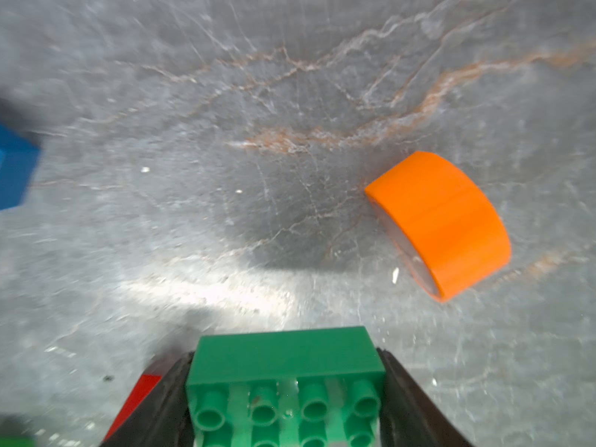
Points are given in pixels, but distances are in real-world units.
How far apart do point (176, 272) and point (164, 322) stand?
0.033 meters

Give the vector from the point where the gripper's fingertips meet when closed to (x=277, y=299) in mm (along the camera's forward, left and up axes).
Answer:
(51, 9, 9)

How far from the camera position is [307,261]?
0.461 ft

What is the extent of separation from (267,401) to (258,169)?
3.58 inches

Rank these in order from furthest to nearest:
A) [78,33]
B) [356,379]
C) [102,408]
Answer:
1. [102,408]
2. [78,33]
3. [356,379]

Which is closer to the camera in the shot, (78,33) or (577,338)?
(78,33)

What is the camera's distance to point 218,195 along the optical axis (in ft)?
0.416

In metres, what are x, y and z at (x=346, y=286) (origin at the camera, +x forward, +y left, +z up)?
(0.147, -0.028, -0.034)

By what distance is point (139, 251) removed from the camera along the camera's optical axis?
0.434 ft

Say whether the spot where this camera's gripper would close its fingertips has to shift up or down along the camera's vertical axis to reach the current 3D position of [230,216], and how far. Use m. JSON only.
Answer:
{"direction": "up", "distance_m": 0.054}

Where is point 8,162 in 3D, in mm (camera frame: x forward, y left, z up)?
(101, 125, 24)

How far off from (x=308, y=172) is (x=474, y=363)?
16.1 centimetres

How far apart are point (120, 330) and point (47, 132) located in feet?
0.347

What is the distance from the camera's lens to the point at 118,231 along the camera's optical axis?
12.8cm

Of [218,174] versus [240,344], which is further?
[218,174]

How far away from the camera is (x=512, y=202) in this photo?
13.9 cm

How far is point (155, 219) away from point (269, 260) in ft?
0.208

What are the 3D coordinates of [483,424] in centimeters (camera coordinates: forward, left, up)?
(18.5, -13.2, -13.3)

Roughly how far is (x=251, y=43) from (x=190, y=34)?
2.7 centimetres

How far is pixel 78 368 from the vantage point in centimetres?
15.0

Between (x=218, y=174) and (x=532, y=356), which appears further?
(x=532, y=356)

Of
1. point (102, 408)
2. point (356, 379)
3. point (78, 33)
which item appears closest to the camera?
point (356, 379)

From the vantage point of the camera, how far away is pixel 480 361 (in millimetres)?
169

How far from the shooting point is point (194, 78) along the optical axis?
11.1 cm

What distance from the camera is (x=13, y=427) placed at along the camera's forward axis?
0.526ft

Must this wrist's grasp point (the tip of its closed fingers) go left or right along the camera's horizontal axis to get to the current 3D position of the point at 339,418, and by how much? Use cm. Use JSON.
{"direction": "right", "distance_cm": 1.8}

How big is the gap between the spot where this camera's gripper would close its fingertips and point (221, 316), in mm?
66
